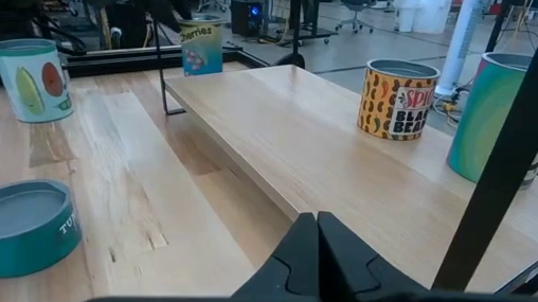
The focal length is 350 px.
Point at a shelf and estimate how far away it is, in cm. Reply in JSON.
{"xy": [284, 126], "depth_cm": 34.3}
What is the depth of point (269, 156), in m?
0.290
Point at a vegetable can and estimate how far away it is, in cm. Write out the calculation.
Location: (32, 78)
Endpoints: (19, 39), (51, 121)
Span in pixels = √((51 − 19)² + (121 − 39)²) = 88 px
Physical span ≈ 10.7 cm
Distance = focal length × physical span ÷ span in pixels = 350 × 10.7 ÷ 88 = 42.6 cm
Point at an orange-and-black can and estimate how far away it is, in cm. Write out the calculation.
Location: (398, 99)
Endpoints: (362, 94), (429, 105)
Span in pixels = √((429 − 362)² + (105 − 94)²) = 68 px
Physical span ≈ 6.0 cm
Distance = focal length × physical span ÷ span in pixels = 350 × 6.0 ÷ 68 = 30.9 cm
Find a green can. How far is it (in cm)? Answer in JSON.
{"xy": [490, 111], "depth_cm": 24.0}
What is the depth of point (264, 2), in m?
4.369
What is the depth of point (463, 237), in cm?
12.5
